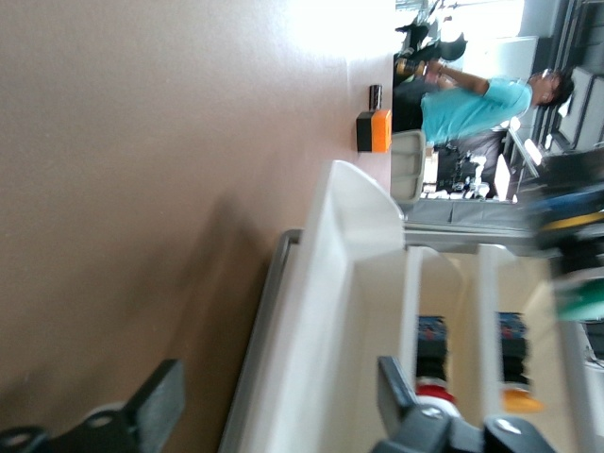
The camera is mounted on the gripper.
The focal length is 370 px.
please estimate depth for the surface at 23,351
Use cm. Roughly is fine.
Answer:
around 16 cm
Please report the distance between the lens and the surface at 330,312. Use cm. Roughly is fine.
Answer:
around 33 cm
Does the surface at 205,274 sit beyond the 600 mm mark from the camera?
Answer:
no
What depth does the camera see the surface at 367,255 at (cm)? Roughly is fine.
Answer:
around 40 cm
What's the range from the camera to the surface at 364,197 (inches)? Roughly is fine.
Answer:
around 13 in
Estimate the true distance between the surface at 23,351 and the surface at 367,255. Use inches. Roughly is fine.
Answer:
around 12 in
